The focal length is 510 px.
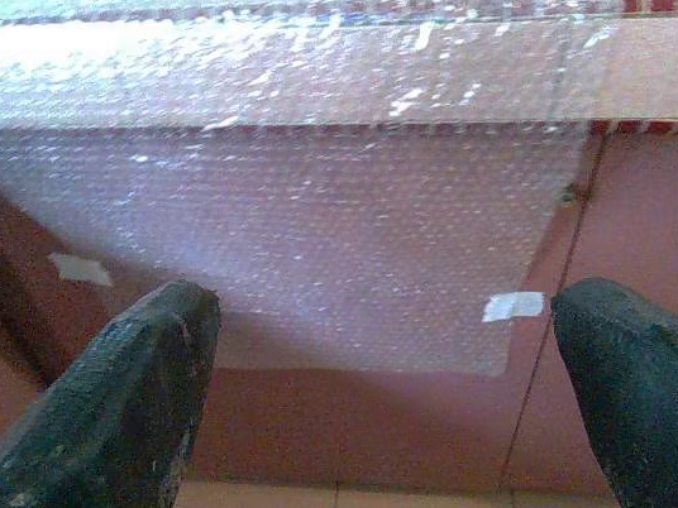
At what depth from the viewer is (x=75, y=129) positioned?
1.200 feet

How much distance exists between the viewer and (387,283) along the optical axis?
449mm

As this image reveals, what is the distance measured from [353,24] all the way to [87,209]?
284 millimetres

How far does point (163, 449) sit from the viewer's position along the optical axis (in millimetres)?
73

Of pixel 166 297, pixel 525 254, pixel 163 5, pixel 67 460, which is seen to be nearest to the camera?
pixel 67 460

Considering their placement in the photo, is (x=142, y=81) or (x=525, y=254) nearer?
(x=142, y=81)

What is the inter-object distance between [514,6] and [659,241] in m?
0.278

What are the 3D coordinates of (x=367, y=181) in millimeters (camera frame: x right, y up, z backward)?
(21, 53, -371)

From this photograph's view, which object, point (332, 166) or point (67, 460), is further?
point (332, 166)

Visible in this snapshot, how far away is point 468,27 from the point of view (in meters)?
0.292

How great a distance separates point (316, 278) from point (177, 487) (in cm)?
37.5

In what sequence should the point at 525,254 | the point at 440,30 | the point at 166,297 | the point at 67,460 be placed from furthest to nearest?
the point at 525,254, the point at 440,30, the point at 166,297, the point at 67,460

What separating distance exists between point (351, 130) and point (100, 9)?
0.608 ft

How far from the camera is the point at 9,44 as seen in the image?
346 mm

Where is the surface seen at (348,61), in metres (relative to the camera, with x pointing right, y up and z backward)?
(0.006, 0.116, -0.308)

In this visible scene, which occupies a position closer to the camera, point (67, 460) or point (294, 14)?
point (67, 460)

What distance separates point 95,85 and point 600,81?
0.324 metres

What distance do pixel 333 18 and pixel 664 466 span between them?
0.970 feet

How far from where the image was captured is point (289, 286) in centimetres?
46.6

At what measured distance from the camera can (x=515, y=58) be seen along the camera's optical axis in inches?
11.72

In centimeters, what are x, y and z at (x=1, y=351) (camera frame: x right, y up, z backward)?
(-41.5, -12.1, -62.6)

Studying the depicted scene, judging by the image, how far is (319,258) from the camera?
43.3 centimetres

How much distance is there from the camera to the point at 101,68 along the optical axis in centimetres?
33.5
